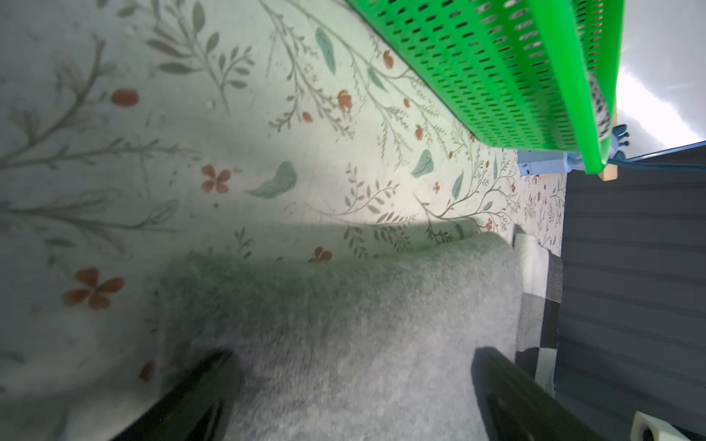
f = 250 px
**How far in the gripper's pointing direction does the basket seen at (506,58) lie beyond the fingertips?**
Approx. 0.103 m.

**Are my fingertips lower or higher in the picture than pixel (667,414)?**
The fingertips are higher in the picture.

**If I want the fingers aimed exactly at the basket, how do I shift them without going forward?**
Jog 0.088 m to the right and 0.101 m up.

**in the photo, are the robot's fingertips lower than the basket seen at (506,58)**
Yes.

